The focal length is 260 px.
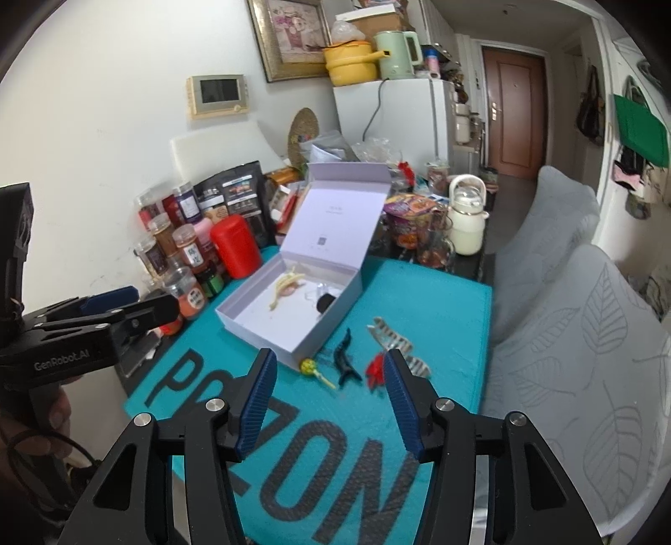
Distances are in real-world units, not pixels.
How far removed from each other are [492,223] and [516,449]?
243.8 centimetres

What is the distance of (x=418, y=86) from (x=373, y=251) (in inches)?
29.72

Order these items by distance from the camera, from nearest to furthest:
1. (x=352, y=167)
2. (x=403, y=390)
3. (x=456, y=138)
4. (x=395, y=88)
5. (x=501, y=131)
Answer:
(x=403, y=390), (x=352, y=167), (x=395, y=88), (x=456, y=138), (x=501, y=131)

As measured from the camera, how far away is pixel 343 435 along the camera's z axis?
0.329m

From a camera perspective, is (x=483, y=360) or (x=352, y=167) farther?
(x=352, y=167)

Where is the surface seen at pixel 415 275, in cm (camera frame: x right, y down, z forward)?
(18.6, -2.4, 53.9)

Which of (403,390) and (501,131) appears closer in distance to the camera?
(403,390)

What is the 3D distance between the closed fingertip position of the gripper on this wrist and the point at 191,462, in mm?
90

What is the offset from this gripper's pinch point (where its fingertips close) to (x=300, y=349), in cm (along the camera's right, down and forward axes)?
(-5.0, 6.6, 27.8)

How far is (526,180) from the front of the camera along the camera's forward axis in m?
2.691

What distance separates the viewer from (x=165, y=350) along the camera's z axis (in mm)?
515

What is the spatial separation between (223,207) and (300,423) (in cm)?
58.2

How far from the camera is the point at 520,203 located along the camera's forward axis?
216.3 centimetres

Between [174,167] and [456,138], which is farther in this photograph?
[456,138]

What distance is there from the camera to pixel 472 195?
50.4cm

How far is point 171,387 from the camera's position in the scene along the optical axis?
0.425 metres

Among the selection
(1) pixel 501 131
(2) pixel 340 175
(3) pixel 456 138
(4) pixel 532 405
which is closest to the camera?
(4) pixel 532 405

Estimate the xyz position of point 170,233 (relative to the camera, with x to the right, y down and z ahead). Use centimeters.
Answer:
(-39.5, -13.0, 54.0)

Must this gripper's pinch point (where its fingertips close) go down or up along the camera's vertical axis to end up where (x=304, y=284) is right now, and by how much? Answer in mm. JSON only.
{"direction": "up", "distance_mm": 39}

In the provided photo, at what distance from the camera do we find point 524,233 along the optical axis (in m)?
0.695

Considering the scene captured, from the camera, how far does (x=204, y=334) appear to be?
0.534m

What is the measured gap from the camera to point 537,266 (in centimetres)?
54.1

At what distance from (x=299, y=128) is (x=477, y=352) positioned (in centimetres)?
84.0

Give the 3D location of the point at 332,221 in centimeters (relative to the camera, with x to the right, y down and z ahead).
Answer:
(0.5, -14.7, 57.8)

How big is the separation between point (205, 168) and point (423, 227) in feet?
2.121

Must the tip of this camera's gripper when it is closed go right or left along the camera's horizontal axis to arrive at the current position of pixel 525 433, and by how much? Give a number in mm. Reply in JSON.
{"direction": "right", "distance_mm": 56}

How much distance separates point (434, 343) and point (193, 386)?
459mm
